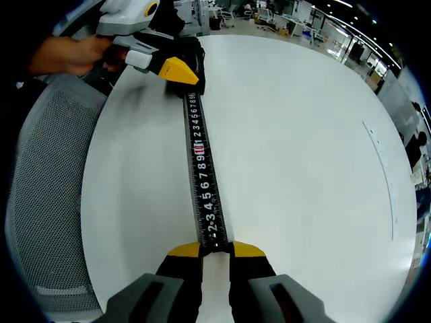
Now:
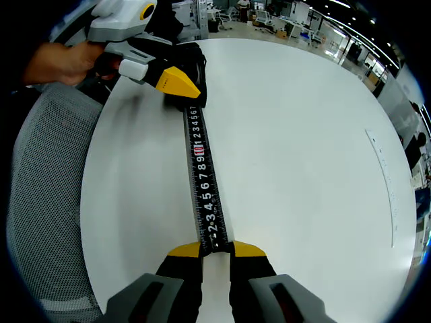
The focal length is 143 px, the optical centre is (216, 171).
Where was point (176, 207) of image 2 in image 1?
[173, 185]
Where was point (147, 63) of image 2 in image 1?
[151, 54]
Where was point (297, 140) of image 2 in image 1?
[293, 128]
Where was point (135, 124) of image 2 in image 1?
[138, 111]
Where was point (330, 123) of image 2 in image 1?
[327, 115]
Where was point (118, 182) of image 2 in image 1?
[120, 163]
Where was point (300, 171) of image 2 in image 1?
[294, 156]
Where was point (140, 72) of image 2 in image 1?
[144, 61]
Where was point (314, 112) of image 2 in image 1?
[311, 104]
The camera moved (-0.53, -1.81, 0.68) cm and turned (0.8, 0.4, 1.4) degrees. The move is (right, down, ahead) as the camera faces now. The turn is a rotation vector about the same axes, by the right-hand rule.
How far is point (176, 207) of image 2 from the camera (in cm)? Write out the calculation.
Match in image 1: (173, 185)
Lens distortion: small
With the camera's turn undone = (173, 185) rotated by (-0.8, -0.4, -1.4) degrees = (172, 188)
Parallax in y = 188 - 207 = -19 px
Pixels from centre = 188 - 171 = 17 px
Depth = (focal length * move down - pixels from centre * move ahead) / parallax = (143 * (-1.81) - 17 * 0.68) / (-19) = (-258.83 - 11.56) / (-19) = -270.39 / (-19) = 14.2 cm
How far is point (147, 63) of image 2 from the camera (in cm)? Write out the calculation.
Match in image 1: (151, 54)
Lens distortion: too large to triangulate
Estimated depth: about 11.1 cm
